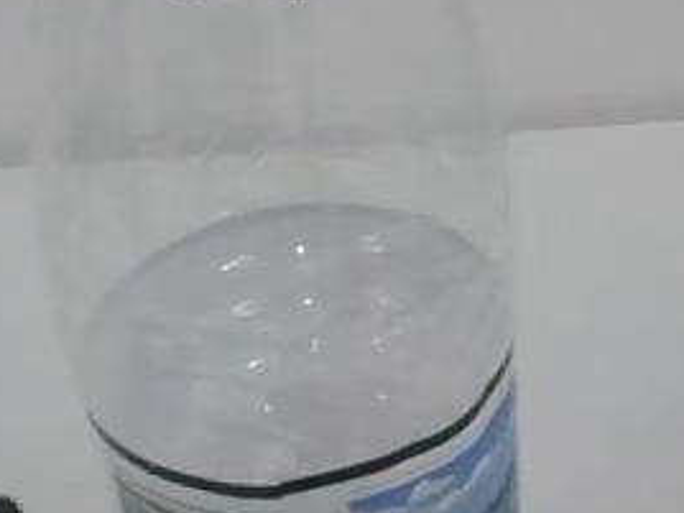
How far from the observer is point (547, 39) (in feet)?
1.51

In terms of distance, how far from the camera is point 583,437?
1.089 feet

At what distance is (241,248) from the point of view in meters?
0.15

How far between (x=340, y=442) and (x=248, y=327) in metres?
0.02

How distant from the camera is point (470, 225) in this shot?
1.374 feet

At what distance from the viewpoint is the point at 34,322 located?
1.310 ft

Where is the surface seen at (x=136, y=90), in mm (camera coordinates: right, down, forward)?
(-78, -63, 477)

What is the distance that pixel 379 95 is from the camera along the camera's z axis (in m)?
0.47

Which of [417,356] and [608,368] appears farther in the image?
[608,368]

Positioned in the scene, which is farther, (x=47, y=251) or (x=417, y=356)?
(x=47, y=251)

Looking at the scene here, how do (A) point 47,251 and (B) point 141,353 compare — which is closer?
(B) point 141,353

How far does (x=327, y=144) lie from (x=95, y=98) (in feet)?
0.29

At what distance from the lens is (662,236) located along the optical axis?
1.332 feet

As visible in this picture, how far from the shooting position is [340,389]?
0.491 feet

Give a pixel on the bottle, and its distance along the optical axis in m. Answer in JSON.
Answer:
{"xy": [299, 361], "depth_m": 0.149}

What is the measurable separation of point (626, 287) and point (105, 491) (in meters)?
0.17

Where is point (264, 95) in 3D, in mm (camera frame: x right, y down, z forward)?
(-29, -61, 476)

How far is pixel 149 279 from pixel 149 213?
0.30 metres
